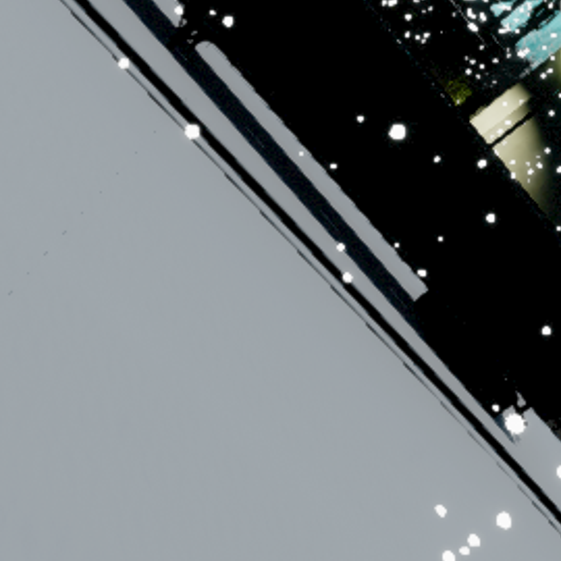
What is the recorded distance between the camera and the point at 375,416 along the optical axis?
9927mm

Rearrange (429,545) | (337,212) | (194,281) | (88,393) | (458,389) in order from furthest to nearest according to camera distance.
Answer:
(337,212)
(458,389)
(429,545)
(194,281)
(88,393)

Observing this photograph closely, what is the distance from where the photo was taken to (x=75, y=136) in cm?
773

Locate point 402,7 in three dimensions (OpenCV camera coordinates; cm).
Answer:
(606, -1377, 3260)

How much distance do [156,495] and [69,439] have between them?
31.0 inches

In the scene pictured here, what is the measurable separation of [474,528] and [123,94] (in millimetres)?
8531

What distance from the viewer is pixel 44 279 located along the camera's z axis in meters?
5.43

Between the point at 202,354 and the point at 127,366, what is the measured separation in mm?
1296

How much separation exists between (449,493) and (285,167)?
8.14 meters

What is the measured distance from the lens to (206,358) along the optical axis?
6.82 meters

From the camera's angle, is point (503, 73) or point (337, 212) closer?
point (337, 212)

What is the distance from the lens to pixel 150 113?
10.7m

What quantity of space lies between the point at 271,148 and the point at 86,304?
1048 cm

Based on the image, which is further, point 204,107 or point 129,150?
point 204,107

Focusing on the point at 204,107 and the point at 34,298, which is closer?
the point at 34,298

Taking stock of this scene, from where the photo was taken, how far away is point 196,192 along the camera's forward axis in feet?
32.6

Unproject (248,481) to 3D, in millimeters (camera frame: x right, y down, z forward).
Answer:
(-291, 1753, 6003)

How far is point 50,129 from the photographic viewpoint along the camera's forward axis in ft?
24.0

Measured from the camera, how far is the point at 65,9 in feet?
34.7

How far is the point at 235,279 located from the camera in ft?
29.3

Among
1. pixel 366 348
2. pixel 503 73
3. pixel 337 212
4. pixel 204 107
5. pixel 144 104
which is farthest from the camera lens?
pixel 503 73

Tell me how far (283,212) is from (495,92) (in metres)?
26.7

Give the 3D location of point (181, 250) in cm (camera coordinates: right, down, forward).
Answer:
(-121, -40, 809)
